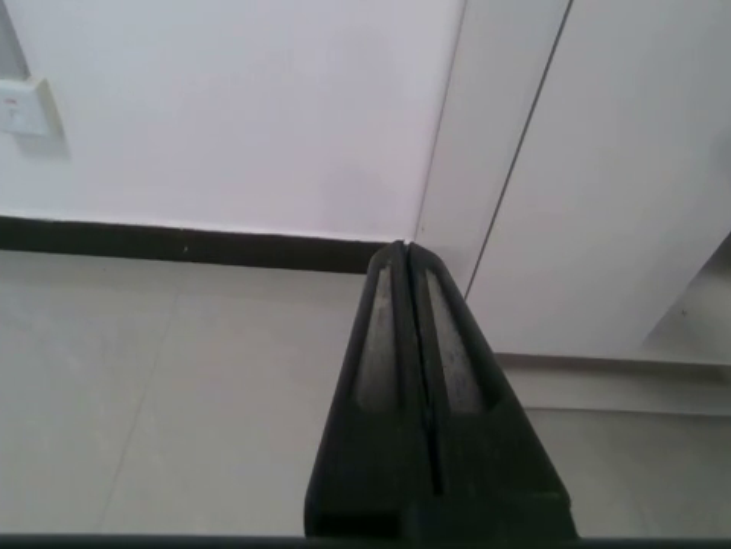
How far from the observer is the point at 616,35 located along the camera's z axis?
1.140ft

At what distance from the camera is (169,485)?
589 millimetres

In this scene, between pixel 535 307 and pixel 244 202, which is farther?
pixel 244 202

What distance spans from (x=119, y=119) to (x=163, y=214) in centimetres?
15.7

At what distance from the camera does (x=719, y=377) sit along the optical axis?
0.778m

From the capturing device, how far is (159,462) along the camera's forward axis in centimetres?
60.6

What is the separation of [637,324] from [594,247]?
0.525ft

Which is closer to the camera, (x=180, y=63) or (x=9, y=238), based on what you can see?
(x=180, y=63)

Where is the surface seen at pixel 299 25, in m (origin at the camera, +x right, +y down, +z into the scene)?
(-0.081, -0.303, 0.600)

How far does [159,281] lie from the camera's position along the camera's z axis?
79.1cm

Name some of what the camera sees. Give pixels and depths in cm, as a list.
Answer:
- floor (108, 398): 65.4 cm

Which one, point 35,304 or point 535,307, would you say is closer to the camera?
point 535,307

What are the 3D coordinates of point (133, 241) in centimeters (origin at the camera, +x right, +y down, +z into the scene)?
(-37.4, -5.3, 79.0)

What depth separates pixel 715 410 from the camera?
0.749 meters

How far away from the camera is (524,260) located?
1.633 ft

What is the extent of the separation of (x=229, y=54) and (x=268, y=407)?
18.25 inches

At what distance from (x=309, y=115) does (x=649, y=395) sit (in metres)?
0.655

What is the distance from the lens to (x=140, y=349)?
2.320ft
